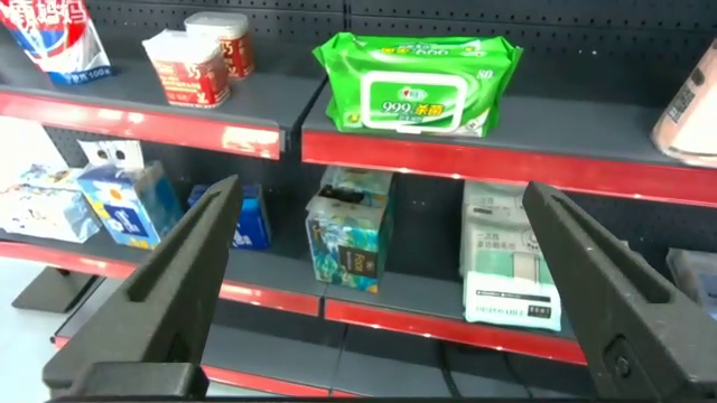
Q: what depth is point <463, 325> at
Give it in inches.
A: 27.1 inches
Q: Compute the depth of the green wet wipes pack at <417, 83> in camera coordinates. Give it in inches.
A: 15.8 inches
Q: depth of point <433, 205>
Give it in inches.
A: 35.3 inches
Q: If you measured from the camera, would point <96, 283> or point <540, 318> be closer?
A: point <540, 318>
Q: Report the depth value at point <579, 128>. Give it in inches.
A: 18.6 inches
